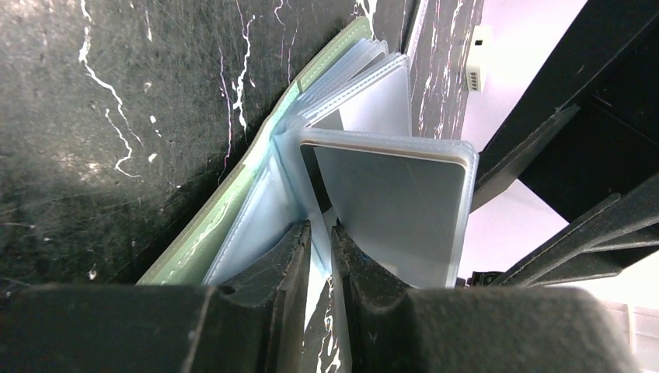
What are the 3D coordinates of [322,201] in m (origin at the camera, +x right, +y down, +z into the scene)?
(0.000, 0.005, 0.131)

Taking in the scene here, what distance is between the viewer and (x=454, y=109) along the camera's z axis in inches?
19.36

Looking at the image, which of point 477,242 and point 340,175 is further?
point 477,242

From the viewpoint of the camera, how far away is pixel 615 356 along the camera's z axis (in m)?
0.03

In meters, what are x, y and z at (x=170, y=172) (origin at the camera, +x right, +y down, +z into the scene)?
(-0.040, -0.005, 0.087)

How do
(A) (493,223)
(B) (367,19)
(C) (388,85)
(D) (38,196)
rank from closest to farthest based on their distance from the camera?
(D) (38,196) → (C) (388,85) → (B) (367,19) → (A) (493,223)

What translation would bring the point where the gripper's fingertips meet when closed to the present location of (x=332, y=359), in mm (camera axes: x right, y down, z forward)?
(9, 100, 82)

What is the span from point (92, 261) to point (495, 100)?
672mm

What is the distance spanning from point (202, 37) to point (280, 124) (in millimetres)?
36

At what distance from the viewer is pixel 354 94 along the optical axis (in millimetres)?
128

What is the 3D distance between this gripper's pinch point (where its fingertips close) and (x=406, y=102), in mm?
70

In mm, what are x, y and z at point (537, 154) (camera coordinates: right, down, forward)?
(95, -16, 148)

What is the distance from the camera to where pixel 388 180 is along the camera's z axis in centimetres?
10.4

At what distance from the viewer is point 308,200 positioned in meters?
0.13

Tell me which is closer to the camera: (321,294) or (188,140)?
(188,140)

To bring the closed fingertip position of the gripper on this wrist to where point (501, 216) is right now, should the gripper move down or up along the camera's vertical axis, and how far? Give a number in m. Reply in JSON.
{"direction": "down", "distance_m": 0.036}

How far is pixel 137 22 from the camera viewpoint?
0.07 m

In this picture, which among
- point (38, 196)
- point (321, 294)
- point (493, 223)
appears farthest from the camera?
point (493, 223)

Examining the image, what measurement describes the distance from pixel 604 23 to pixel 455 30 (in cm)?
29.5

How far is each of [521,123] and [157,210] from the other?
5.06 inches

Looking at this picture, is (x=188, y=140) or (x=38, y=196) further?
(x=188, y=140)

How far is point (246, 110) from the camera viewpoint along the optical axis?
107 mm

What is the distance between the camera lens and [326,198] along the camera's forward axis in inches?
5.13

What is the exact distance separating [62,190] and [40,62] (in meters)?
0.02

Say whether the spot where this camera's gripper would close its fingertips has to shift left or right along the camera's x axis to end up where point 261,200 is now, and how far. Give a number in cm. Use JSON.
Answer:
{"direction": "left", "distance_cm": 1.7}

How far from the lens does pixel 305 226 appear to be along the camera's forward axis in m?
0.13

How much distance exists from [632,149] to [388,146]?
11.3 cm
